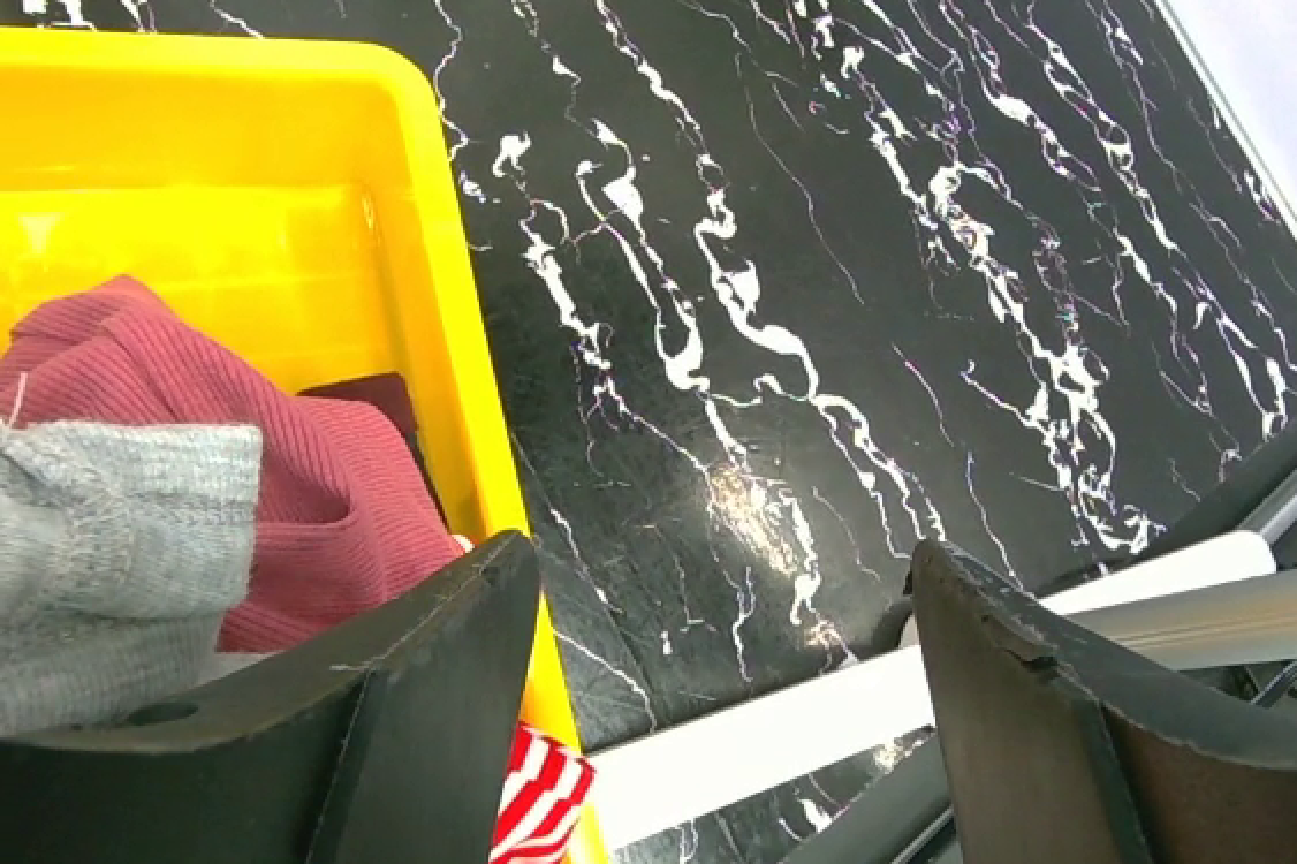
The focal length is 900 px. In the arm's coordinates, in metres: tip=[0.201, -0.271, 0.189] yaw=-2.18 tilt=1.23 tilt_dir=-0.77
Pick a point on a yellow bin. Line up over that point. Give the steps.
Yellow bin: at (259, 178)
Where the gripper would land: (510, 652)
Offset right in the picture ≈ -0.102 m
Offset up in the picture ≈ 0.150 m
Picture right, in the arm's axes = (cos(yaw), sin(yaw)) = (cos(-2.18), sin(-2.18)) = (-0.572, -0.820)
Picture up, in the arm's axes = (-sin(yaw), cos(yaw)) = (0.820, -0.572)
Move = offset right × picture right + offset up × picture up = -0.102 × (-0.572, -0.820) + 0.150 × (0.820, -0.572) = (0.181, -0.002) m
Goal = tip + move = (0.201, -0.271) + (0.181, -0.002) = (0.382, -0.273) m
Length of the move = √(0.181² + (-0.002)²) = 0.181 m
Lined up before moving (within 0.02 m)? 0.181 ≥ 0.02, so no
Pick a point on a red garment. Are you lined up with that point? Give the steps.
Red garment: at (351, 531)
Where the gripper would land: (510, 652)
Offset right in the picture ≈ -0.057 m
Offset up in the picture ≈ 0.012 m
Picture right, in the arm's axes = (cos(yaw), sin(yaw)) = (cos(-2.18), sin(-2.18)) = (-0.572, -0.820)
Picture up, in the arm's axes = (-sin(yaw), cos(yaw)) = (0.820, -0.572)
Move = offset right × picture right + offset up × picture up = -0.057 × (-0.572, -0.820) + 0.012 × (0.820, -0.572) = (0.042, 0.040) m
Goal = tip + move = (0.201, -0.271) + (0.042, 0.040) = (0.243, -0.231) m
Length of the move = √(0.042² + 0.040²) = 0.058 m
Lined up (within 0.02 m)? 0.058 ≥ 0.02, so no
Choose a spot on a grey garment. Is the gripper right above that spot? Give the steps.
Grey garment: at (109, 653)
Where the gripper would land: (510, 652)
Offset right in the picture ≈ -0.093 m
Offset up in the picture ≈ -0.017 m
Picture right, in the arm's axes = (cos(yaw), sin(yaw)) = (cos(-2.18), sin(-2.18)) = (-0.572, -0.820)
Picture up, in the arm's axes = (-sin(yaw), cos(yaw)) = (0.820, -0.572)
Move = offset right × picture right + offset up × picture up = -0.093 × (-0.572, -0.820) + (-0.017) × (0.820, -0.572) = (0.039, 0.086) m
Goal = tip + move = (0.201, -0.271) + (0.039, 0.086) = (0.240, -0.185) m
Length of the move = √(0.039² + 0.086²) = 0.094 m
Lined up (within 0.02 m)? 0.094 ≥ 0.02, so no
